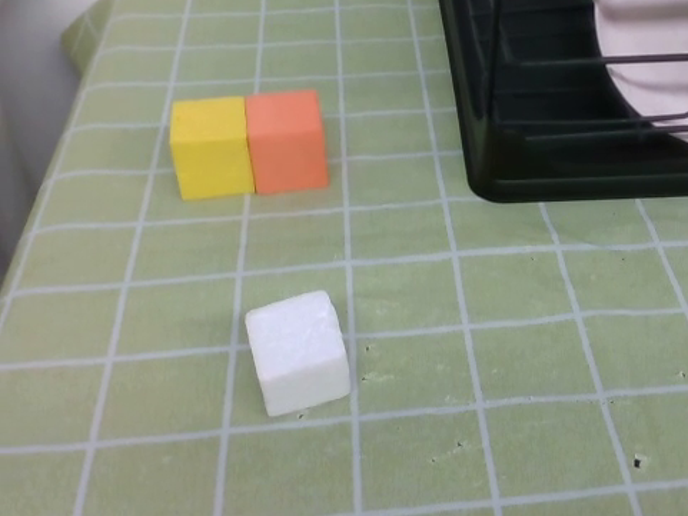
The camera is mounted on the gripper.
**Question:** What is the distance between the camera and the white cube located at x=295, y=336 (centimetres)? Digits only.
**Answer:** 34.0

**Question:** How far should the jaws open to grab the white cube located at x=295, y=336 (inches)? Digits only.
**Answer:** 1.3

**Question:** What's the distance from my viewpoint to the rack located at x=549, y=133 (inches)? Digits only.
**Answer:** 17.2

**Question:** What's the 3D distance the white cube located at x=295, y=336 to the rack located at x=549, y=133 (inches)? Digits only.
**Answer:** 6.8

